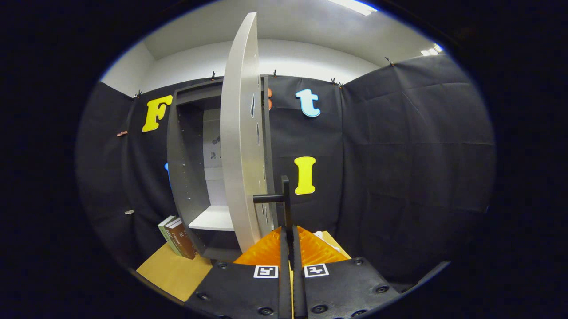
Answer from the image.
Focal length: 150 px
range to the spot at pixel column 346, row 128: 111.4 cm.
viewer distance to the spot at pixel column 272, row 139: 101.5 cm.
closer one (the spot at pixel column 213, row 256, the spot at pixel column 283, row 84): The spot at pixel column 213, row 256.
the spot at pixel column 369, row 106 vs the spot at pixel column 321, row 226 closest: The spot at pixel column 369, row 106.
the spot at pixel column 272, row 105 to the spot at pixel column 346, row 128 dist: 63.7 cm.
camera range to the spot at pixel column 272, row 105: 99.6 cm.
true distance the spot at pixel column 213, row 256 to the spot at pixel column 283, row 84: 137.0 cm.
